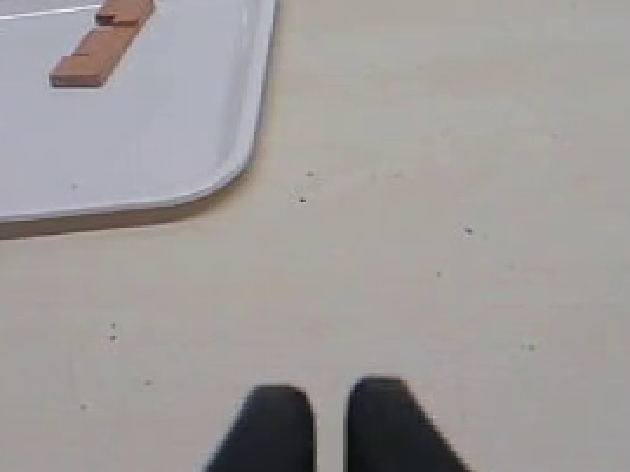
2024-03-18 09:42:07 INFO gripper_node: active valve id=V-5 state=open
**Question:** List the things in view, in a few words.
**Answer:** White tray, brown notched piece, dark gripper fingers, pale surface.

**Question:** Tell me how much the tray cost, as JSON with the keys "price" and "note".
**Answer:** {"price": null, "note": "The photo doesn't show what the tray cost."}

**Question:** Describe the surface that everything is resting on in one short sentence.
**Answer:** It is a pale, cream-coloured flat surface with small dark specks.

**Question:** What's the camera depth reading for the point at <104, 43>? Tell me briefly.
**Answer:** Roughly 52.7 centimeters.

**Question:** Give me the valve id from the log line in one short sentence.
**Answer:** The valve id in the log line is V-5.

